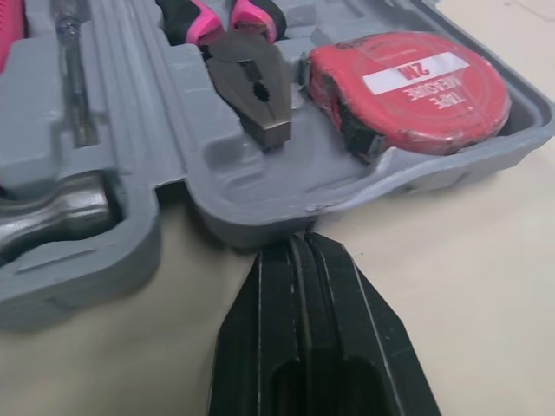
How far into the scene is the surface at (424,281), counting from the camera?
(A) 4.9 centimetres
(B) 6.9 centimetres
(C) 9.7 centimetres
(D) 13.8 centimetres
Answer:
C
What's the distance between the surface at (208,325) and the surface at (450,239)?
(A) 2.4 centimetres
(B) 1.4 centimetres
(C) 4.3 centimetres
(D) 7.7 centimetres
Answer:
D
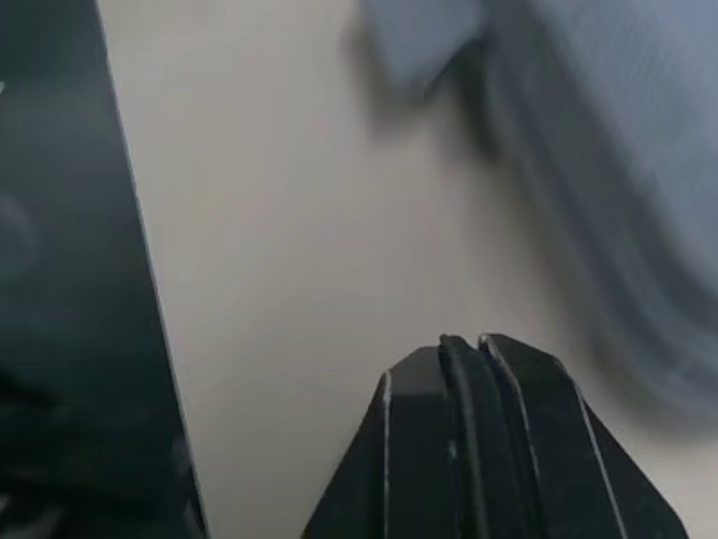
How far into the scene is the surface at (668,220), counting from the camera?
(A) 22.1 centimetres
(B) 7.1 centimetres
(C) 12.5 centimetres
(D) 4.0 centimetres
Answer:
B
What's the distance between the surface at (413,419) and the surface at (343,148)?
(A) 7.6 centimetres
(B) 16.3 centimetres
Answer:
A
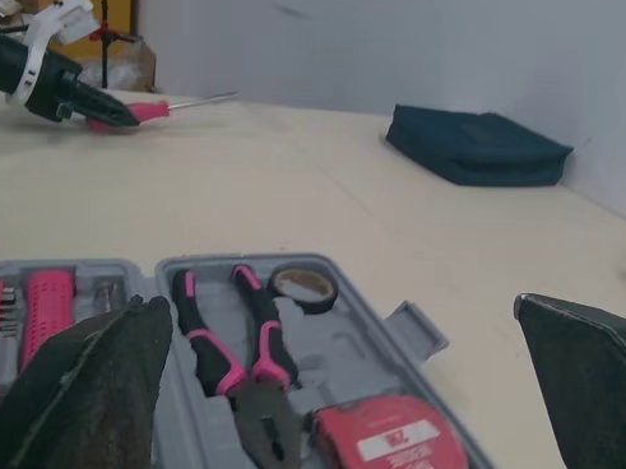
How far into the scene is the surface at (249,255), counting from the camera?
(A) 17.1 centimetres
(B) 32.4 centimetres
Answer:
B
What's the distance between the surface at (352,124) and the surface at (63,282)?
(A) 59.6 centimetres
(B) 278.7 centimetres
(C) 128.9 centimetres
(D) 602.9 centimetres
Answer:
A
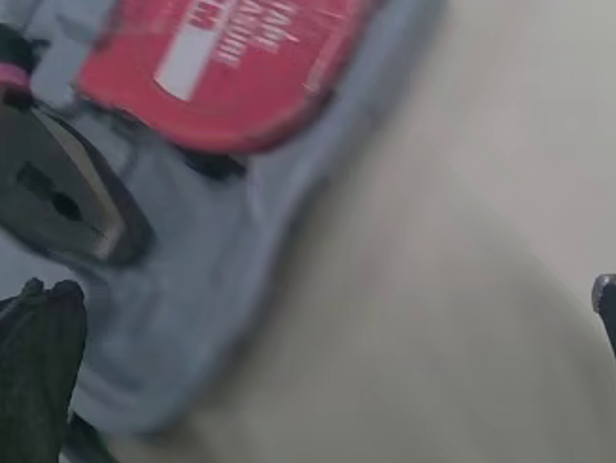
How far into the scene is the surface at (333,55), counting from the camera?
(A) 7.3 centimetres
(B) 29.7 centimetres
(C) 14.7 centimetres
(D) 3.6 centimetres
Answer:
C
What's the distance between the surface at (101,263) and the surface at (136,33)?
(A) 10.2 centimetres
(B) 5.2 centimetres
Answer:
B
